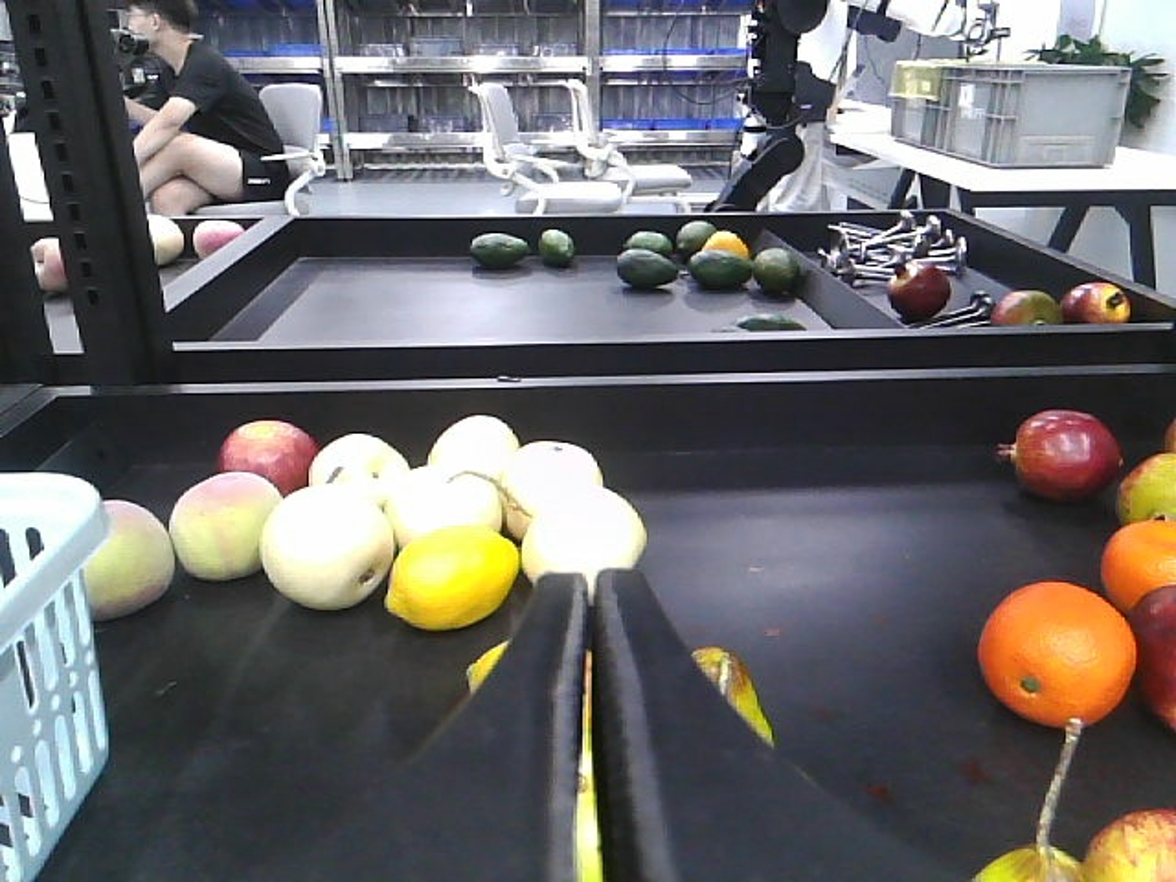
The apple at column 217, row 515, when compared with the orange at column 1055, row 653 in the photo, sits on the left.
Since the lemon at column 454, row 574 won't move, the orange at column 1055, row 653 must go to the left in the image to meet it.
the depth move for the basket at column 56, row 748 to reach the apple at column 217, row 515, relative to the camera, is farther
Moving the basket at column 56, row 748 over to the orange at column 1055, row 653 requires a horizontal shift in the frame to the right.
